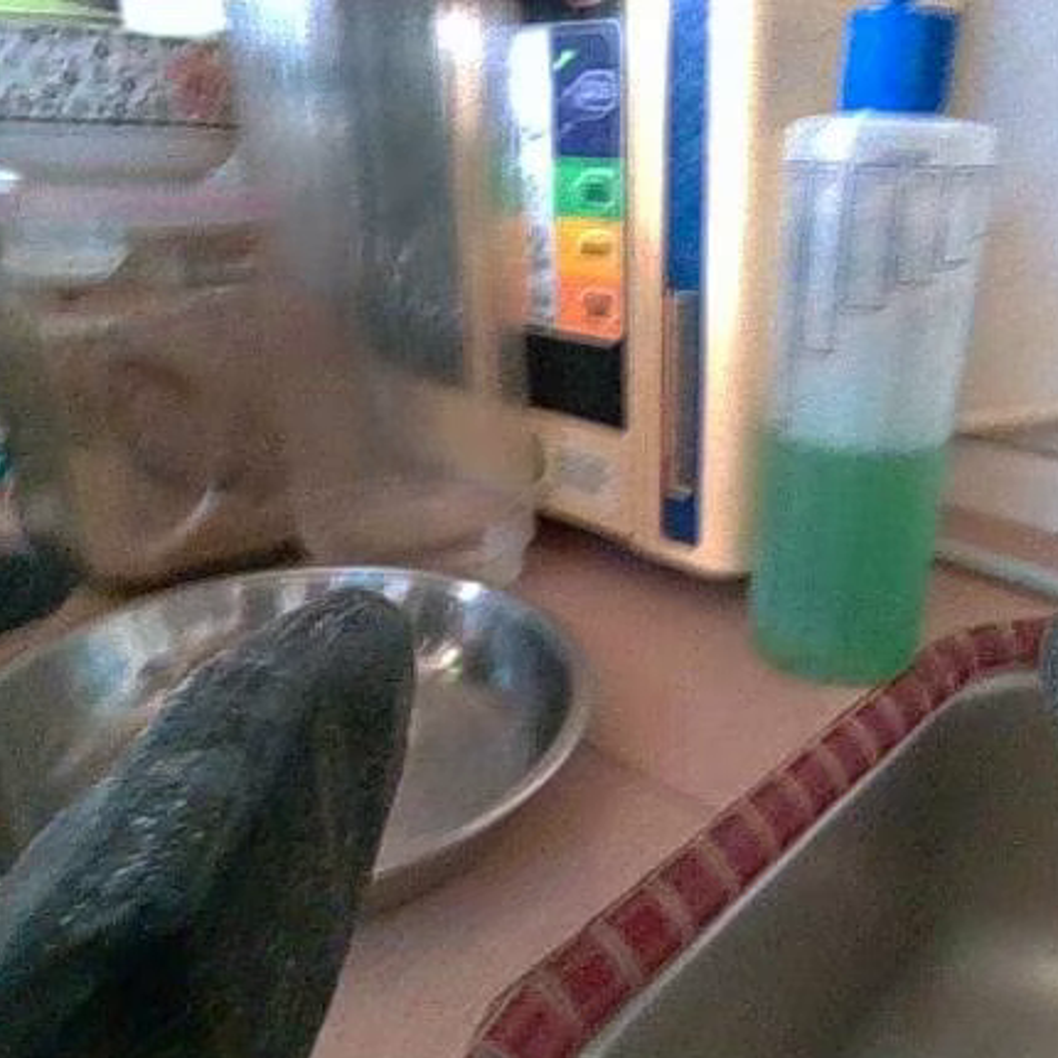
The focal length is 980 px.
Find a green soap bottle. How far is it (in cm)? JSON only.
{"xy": [857, 419], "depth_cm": 28.1}
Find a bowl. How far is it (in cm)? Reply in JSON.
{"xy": [466, 714], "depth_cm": 29.6}
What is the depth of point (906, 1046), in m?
0.348
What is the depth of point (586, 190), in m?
0.323
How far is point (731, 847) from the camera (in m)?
0.251
